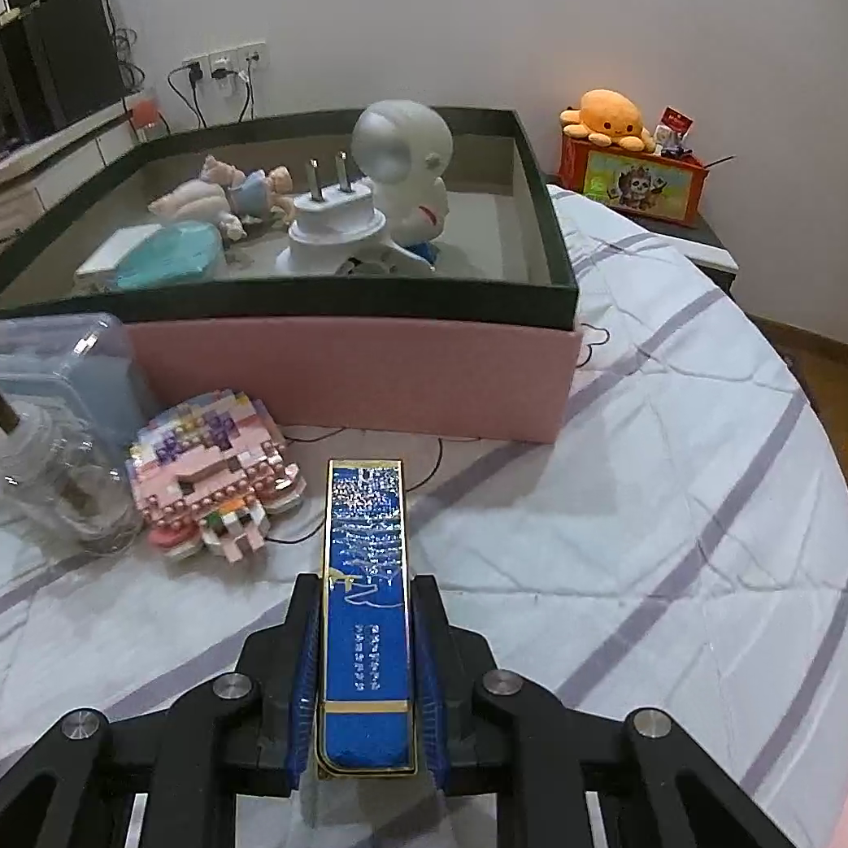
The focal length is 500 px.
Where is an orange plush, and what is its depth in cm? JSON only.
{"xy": [608, 119], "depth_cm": 75.2}
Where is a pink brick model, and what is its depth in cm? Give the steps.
Pixel: (210, 471)
Edge pixels: (144, 514), (285, 445)
Size in the image = √((285 - 144)² + (514 - 445)²) = 157 px
Physical size ≈ 4.8 cm
Depth = focal length × physical size / size in the image = 500 × 4.8 / 157 = 15.3 cm
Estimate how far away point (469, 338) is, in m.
0.134
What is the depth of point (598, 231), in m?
0.244
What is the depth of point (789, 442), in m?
0.144
